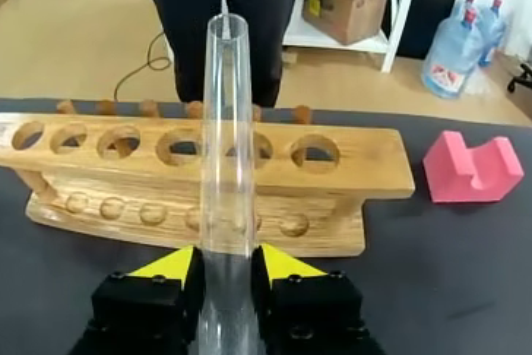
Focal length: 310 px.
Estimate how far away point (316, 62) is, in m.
1.545
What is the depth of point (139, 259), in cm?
18.3
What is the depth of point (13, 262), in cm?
17.3
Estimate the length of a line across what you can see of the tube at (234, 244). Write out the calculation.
True size: about 1.9 cm
Endpoints: (200, 244), (255, 244)
Size in pixels = 255 - 200 = 55 px
